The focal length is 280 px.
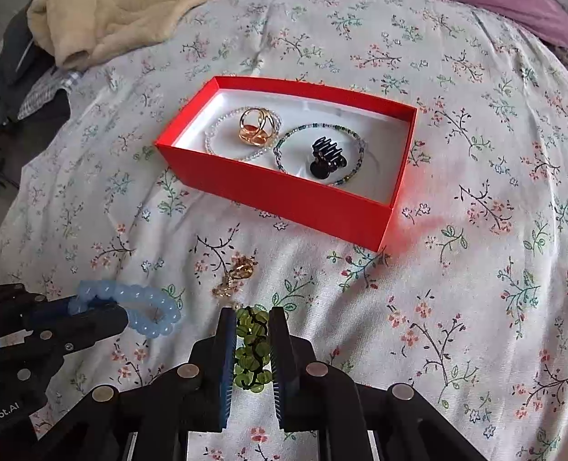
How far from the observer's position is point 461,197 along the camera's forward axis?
19.3 centimetres

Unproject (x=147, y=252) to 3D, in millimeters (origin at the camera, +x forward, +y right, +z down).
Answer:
(219, -116, 18)

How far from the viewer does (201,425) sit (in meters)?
0.06

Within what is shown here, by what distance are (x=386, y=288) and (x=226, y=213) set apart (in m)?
0.14

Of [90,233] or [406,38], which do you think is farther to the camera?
[406,38]

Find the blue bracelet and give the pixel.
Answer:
(139, 302)

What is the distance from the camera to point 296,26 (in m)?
0.31

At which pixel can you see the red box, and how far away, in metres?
[276, 193], 0.186 metres

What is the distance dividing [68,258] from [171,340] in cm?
16.0

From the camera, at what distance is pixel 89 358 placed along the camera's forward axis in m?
0.18

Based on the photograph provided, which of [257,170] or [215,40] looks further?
[215,40]

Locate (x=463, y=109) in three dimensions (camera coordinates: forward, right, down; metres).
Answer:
(0.225, 0.188, -0.125)

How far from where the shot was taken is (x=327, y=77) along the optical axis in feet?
0.91

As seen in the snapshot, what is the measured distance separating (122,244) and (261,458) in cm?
21.1

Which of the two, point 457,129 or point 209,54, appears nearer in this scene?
point 457,129

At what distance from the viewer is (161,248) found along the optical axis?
22.0 cm

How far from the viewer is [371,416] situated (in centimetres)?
6.4

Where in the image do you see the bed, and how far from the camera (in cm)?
(490, 302), 15.1 cm

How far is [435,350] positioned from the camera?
0.15 m

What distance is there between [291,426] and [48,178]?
19.86 inches
